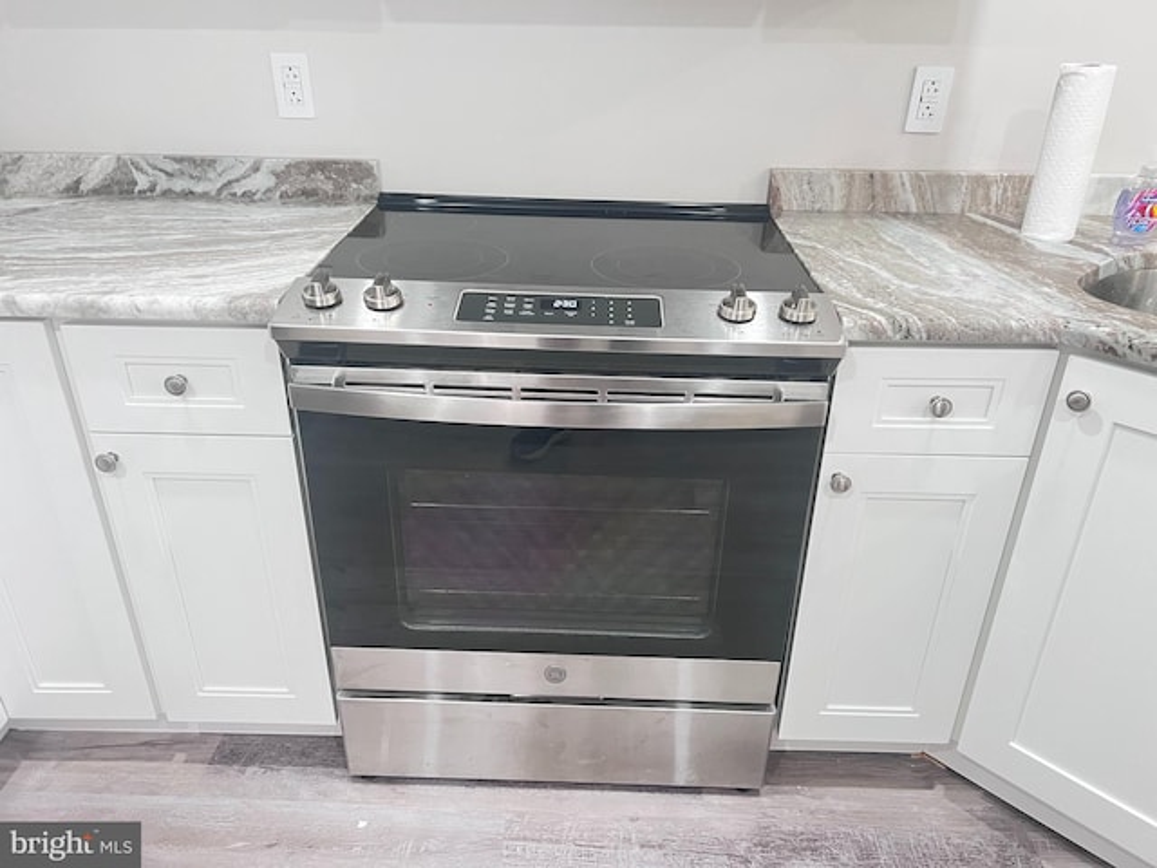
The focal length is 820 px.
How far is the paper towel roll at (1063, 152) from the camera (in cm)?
138.6
